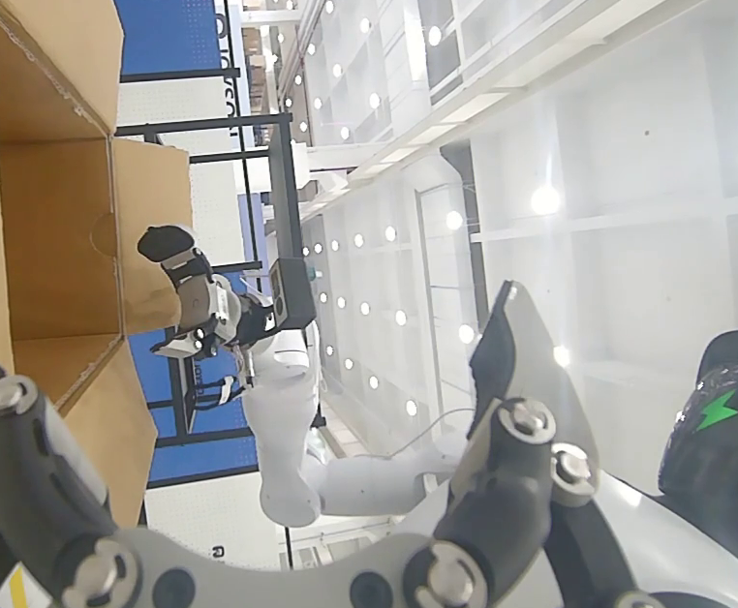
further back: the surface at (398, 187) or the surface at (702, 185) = surface at (398, 187)
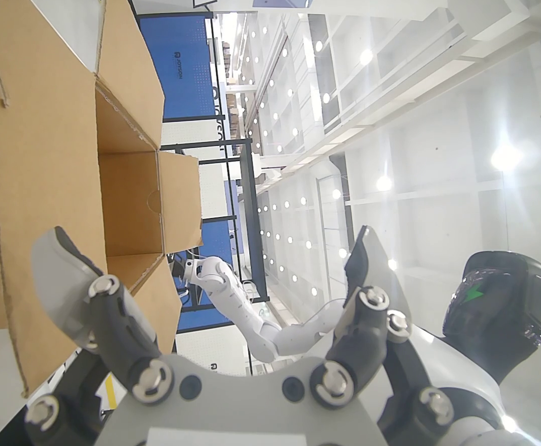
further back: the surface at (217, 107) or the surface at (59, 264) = surface at (217, 107)
